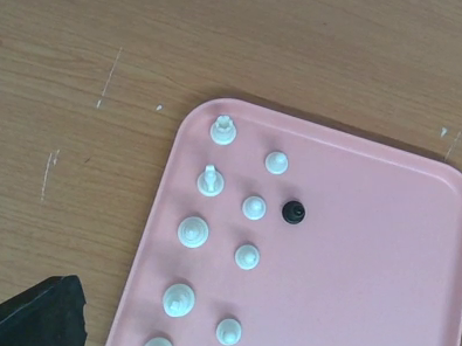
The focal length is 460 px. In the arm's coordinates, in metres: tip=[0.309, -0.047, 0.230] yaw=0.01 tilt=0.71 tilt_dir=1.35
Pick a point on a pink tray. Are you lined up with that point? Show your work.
Pink tray: at (350, 306)
Where the gripper would land if it went straight down: (233, 273)
Offset right in the picture ≈ 0.079 m
Offset up in the picture ≈ -0.023 m
Picture right, in the arm's axes = (cos(yaw), sin(yaw)) = (cos(0.01), sin(0.01)) = (1.000, 0.010)
Picture up, in the arm's axes = (-sin(yaw), cos(yaw)) = (-0.010, 1.000)
Move = offset right × picture right + offset up × picture up = 0.079 × (1.000, 0.010) + (-0.023) × (-0.010, 1.000) = (0.079, -0.022) m
Goal = tip + move = (0.309, -0.047) + (0.079, -0.022) = (0.388, -0.069) m
Distance to move = √(0.079² + (-0.022)²) = 0.082 m
Lined up (within 0.02 m)? 0.082 ≥ 0.02, so no
